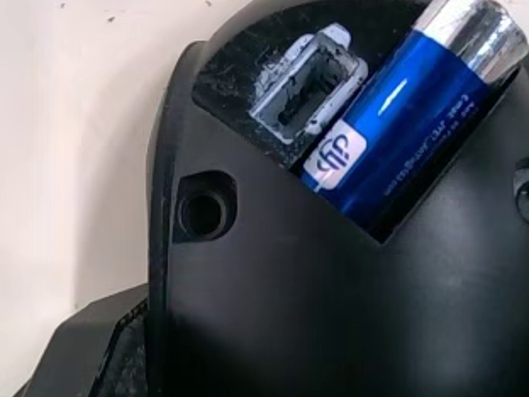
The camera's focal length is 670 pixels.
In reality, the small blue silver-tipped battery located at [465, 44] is 1.2 centimetres wide.
